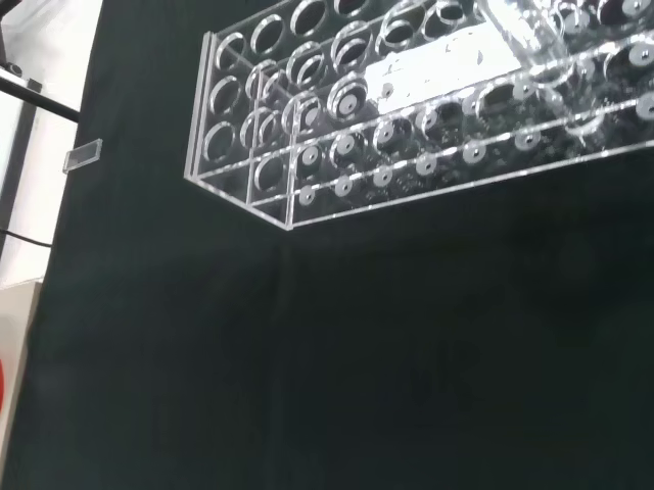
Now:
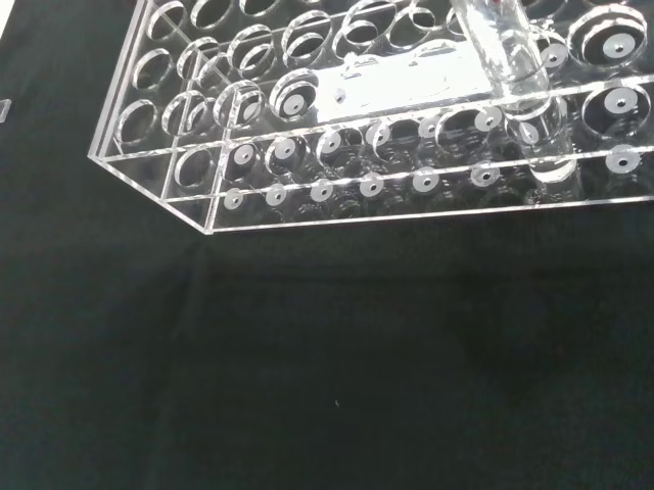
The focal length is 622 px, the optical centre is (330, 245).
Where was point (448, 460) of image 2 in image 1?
[526, 392]
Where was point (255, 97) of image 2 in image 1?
[314, 104]
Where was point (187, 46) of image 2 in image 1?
[251, 70]
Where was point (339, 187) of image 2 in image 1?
[398, 170]
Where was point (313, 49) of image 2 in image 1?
[358, 54]
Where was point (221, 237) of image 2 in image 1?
[300, 230]
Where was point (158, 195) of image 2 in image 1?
[244, 201]
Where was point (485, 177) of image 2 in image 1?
[529, 140]
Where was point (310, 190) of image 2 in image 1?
[372, 177]
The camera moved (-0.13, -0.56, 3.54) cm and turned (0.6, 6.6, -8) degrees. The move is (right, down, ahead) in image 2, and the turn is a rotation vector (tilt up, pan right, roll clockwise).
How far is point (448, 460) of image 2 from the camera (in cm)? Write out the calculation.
Match in image 1: (526, 392)
Lens distortion: small
Without the rotation = (526, 392) rotated by (-0.6, -6.6, 8) degrees = (428, 415)
Disparity in y = 415 − 460 = -45 px
Pixels from centre = 415 − 245 = 170 px
Depth = (focal length × move down − pixels from centre × move ahead) ÷ disparity = (622 × (-0.56) − 170 × 3.54) ÷ (-45) = (-348.32 − 601.8) ÷ (-45) = -950.12 ÷ (-45) = 21.1 cm
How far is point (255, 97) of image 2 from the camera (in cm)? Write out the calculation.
Match in image 1: (314, 104)
Lens distortion: small
Without the rotation = (314, 104) rotated by (-0.6, -6.6, 8) degrees = (262, 104)
Disparity in x = 262 − 255 = 7 px, too small to triangulate
Estimated depth ≈ 24.8 cm
